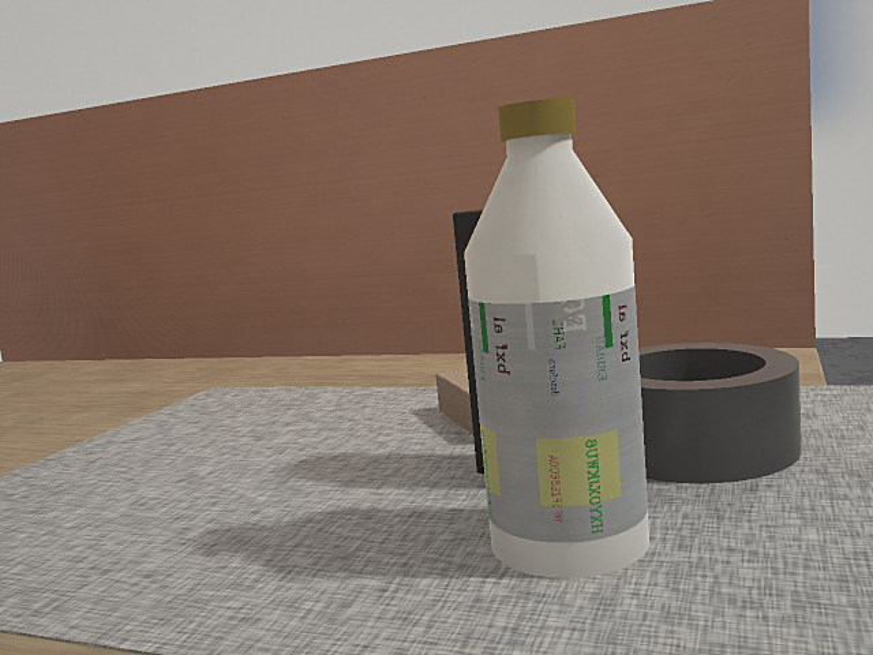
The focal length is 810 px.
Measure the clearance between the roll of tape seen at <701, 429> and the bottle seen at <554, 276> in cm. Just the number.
4.6
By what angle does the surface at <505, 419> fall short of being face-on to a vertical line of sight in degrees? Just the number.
90
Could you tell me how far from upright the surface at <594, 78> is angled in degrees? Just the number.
0
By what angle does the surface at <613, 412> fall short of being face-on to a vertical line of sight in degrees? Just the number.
90
